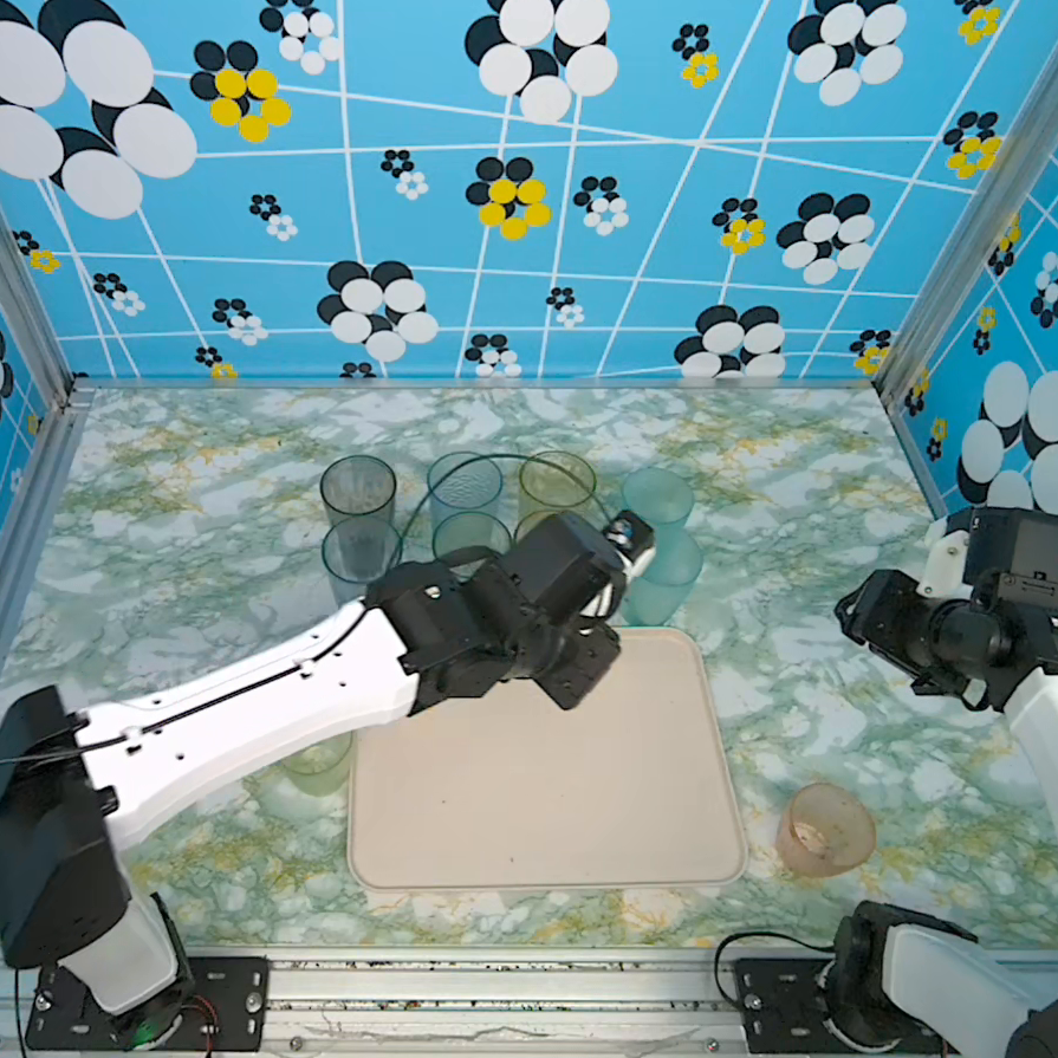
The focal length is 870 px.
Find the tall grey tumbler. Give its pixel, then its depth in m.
(374, 486), 0.968 m
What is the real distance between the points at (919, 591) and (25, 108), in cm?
101.6
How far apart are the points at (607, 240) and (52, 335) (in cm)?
76.0
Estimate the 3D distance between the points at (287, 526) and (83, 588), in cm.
24.9
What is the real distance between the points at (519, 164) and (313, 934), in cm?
83.6
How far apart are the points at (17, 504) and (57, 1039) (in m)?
0.650
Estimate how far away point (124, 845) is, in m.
0.441
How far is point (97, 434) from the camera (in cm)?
118.3
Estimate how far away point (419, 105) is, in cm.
96.4
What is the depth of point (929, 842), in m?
0.838
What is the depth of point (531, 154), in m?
1.008
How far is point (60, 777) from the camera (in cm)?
48.3
